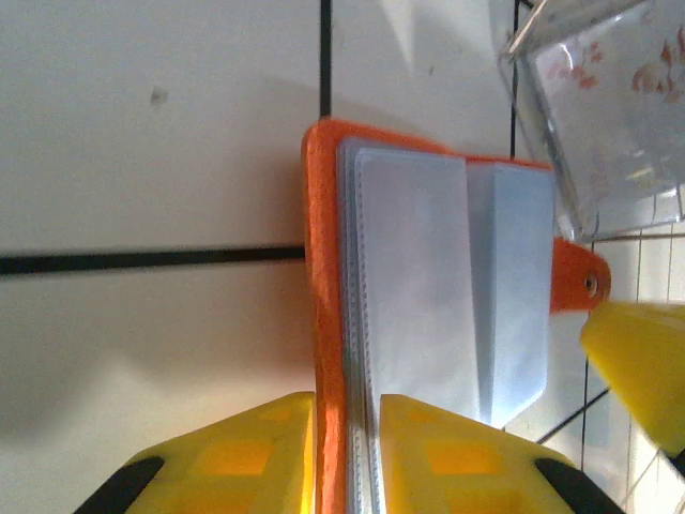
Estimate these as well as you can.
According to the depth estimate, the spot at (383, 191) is 9 centimeters from the camera.
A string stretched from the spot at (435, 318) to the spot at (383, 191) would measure 4 centimeters.
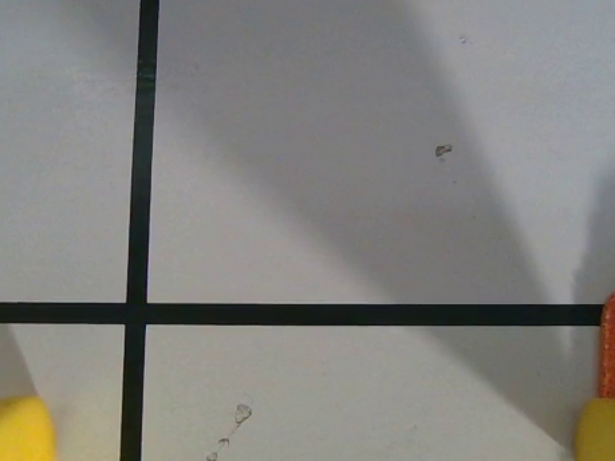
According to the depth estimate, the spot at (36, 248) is 10 centimeters from the camera.
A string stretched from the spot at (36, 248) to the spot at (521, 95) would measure 10 centimeters.
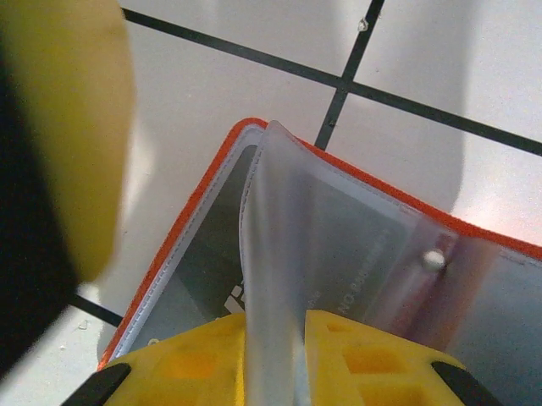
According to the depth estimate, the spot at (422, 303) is 10 centimeters from the camera.
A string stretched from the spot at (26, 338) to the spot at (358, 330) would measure 11 centimeters.
